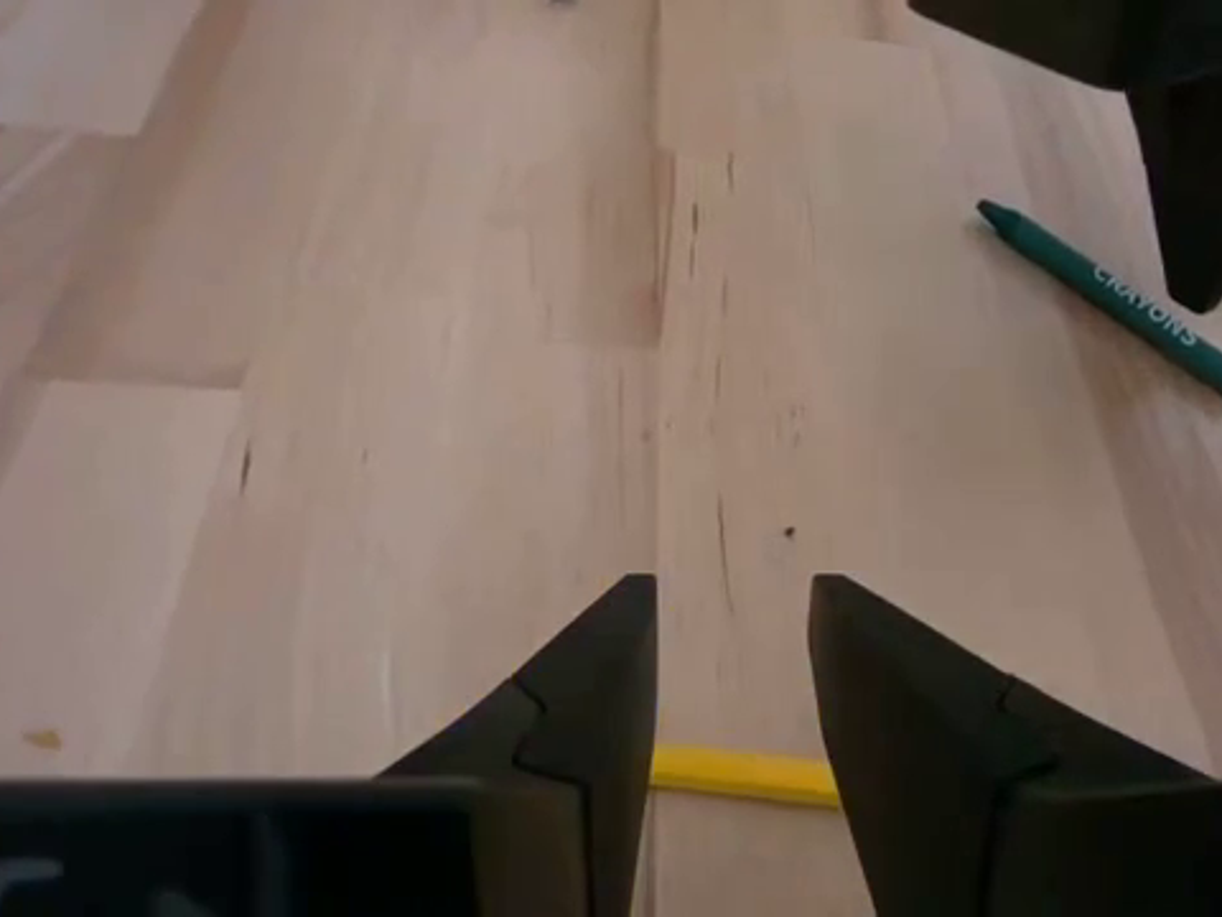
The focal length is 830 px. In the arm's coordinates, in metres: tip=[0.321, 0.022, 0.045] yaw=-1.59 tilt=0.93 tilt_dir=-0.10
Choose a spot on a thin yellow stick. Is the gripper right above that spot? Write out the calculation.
Thin yellow stick: at (737, 770)
Spot straight below the gripper: (693, 724)
Error right in the image ≈ 0.007 m
Error up in the image ≈ -0.009 m
Image right, in the arm's axes = (cos(yaw), sin(yaw)) = (cos(-1.59), sin(-1.59)) = (-0.019, -1.000)
Image up, in the arm's axes = (-sin(yaw), cos(yaw)) = (1.000, -0.019)
Move = error right · image right + error up · image up = 0.007 · (-0.019, -1.000) + (-0.009) · (1.000, -0.019) = (-0.009, -0.007) m
New position = tip + move = (0.321, 0.022) + (-0.009, -0.007) = (0.312, 0.015) m
Distance to move = √((-0.009)² + (-0.007)²) = 0.011 m
Lined up (within 0.02 m)? 0.011 < 0.02, so yes
